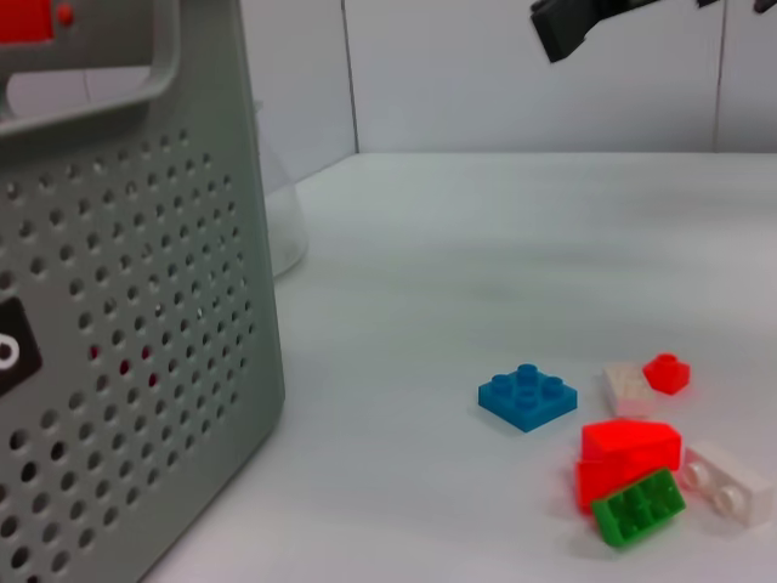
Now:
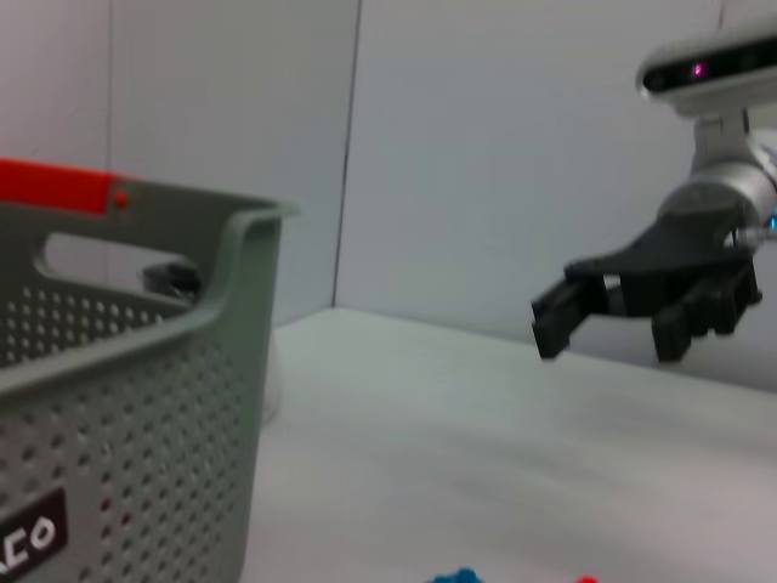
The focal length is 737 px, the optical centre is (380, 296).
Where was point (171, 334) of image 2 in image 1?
[113, 104]
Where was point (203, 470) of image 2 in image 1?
[206, 285]
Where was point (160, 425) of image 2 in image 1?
[133, 227]
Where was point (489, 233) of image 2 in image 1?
[510, 35]
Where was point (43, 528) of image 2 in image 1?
[3, 346]
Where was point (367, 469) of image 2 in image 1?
[408, 292]
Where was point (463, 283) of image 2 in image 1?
[489, 99]
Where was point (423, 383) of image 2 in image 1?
[459, 206]
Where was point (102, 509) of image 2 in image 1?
[81, 324]
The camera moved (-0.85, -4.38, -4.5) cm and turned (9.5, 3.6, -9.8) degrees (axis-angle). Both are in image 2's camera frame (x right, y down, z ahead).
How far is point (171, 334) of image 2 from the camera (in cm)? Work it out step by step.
Match in image 1: (113, 104)
Lens distortion: small
Without the rotation = (113, 104) rotated by (-9.5, -3.6, 9.8) degrees = (96, 181)
Disparity in y = 181 - 334 = -153 px
Pixels from centre = 181 - 296 = -115 px
Depth = (focal length * move down - pixels from centre * move ahead) / disparity = (737 * (-4.38) - (-115) * (-4.5)) / (-153) = (-3228.06 - 517.5) / (-153) = -3745.56 / (-153) = 24.5 cm
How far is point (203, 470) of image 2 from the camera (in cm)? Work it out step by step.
Match in image 1: (206, 285)
Lens distortion: small
Without the rotation = (206, 285) rotated by (-9.5, -3.6, 9.8) degrees = (149, 374)
Disparity in y = 374 - 470 = -96 px
Pixels from centre = 374 - 296 = 78 px
Depth = (focal length * move down - pixels from centre * move ahead) / disparity = (737 * (-4.38) - 78 * (-4.5)) / (-96) = (-3228.06 - (-351)) / (-96) = -2877.06 / (-96) = 30.0 cm
